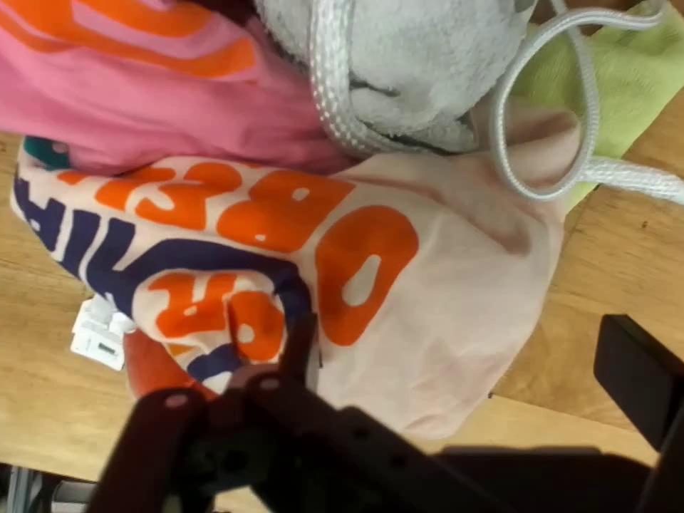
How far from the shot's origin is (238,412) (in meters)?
0.113

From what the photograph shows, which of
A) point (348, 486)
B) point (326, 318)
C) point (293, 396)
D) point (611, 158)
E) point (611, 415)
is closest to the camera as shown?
point (348, 486)

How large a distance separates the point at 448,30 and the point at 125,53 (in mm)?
107

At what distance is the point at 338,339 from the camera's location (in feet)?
0.597

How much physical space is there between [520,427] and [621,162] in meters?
0.193

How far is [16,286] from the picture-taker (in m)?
0.313

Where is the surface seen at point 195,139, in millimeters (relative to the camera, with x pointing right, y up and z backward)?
(-54, 43, -195)

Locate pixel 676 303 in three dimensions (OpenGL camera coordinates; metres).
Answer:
(0.215, -0.031, -0.329)

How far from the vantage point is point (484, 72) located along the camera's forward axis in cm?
18.4

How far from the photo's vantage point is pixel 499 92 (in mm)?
205

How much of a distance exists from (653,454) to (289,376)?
1.211ft

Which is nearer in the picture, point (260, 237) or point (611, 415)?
point (260, 237)

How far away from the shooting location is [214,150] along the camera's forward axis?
0.651ft

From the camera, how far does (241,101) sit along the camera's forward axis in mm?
191

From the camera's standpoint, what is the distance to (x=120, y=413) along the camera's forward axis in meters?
0.348

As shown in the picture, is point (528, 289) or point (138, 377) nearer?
point (528, 289)

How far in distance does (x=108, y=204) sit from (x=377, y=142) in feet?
0.334

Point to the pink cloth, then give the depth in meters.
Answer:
(189,107), 0.186 meters
